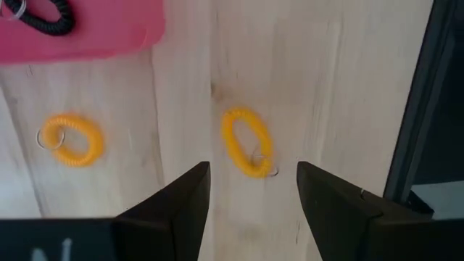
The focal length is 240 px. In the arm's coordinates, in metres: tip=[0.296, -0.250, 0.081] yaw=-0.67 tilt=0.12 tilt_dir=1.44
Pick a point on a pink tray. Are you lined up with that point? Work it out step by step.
Pink tray: pixel (119, 25)
Spot straight below the gripper: (253, 130)
Error right in the picture: about -0.104 m
Error up in the picture: about 0.083 m
Picture right, in the arm's axes = (cos(yaw), sin(yaw)) = (cos(-0.67), sin(-0.67)) = (0.784, -0.621)
Picture up, in the arm's axes = (-sin(yaw), cos(yaw)) = (0.621, 0.784)
Move = error right * picture right + error up * picture up = -0.104 * (0.784, -0.621) + 0.083 * (0.621, 0.784) = (-0.030, 0.130) m
Goal = tip + move = (0.296, -0.250) + (-0.030, 0.130) = (0.266, -0.120) m
Distance to move = sqrt((-0.030)^2 + 0.130^2) = 0.133 m
Lined up (within 0.02 m)? 0.133 >= 0.02, so no
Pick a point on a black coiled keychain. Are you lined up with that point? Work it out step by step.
Black coiled keychain: pixel (59, 28)
Spot straight below the gripper: (253, 130)
Error right in the picture: about -0.147 m
Error up in the picture: about 0.080 m
Picture right, in the arm's axes = (cos(yaw), sin(yaw)) = (cos(-0.67), sin(-0.67)) = (0.784, -0.621)
Picture up, in the arm's axes = (-sin(yaw), cos(yaw)) = (0.621, 0.784)
Move = error right * picture right + error up * picture up = -0.147 * (0.784, -0.621) + 0.080 * (0.621, 0.784) = (-0.066, 0.154) m
Goal = tip + move = (0.296, -0.250) + (-0.066, 0.154) = (0.230, -0.096) m
Distance to move = sqrt((-0.066)^2 + 0.154^2) = 0.168 m
Lined up (within 0.02 m)? 0.168 >= 0.02, so no
